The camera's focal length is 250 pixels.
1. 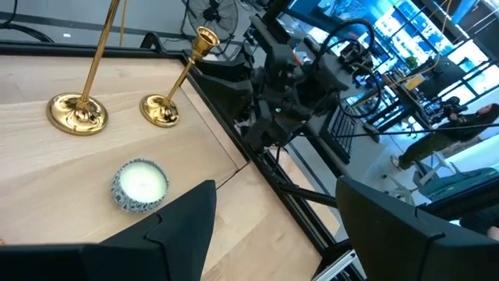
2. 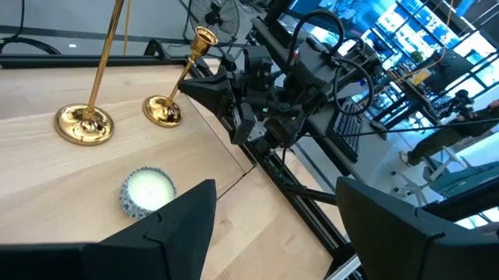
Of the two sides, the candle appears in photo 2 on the left.
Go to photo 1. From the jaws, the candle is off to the left as seen in the photo.
